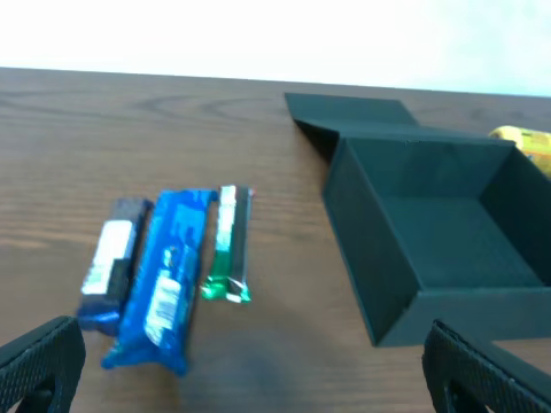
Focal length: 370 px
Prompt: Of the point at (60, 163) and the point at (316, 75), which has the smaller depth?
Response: the point at (60, 163)

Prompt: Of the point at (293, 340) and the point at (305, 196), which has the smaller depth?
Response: the point at (293, 340)

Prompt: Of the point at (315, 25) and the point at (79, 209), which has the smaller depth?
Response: the point at (79, 209)

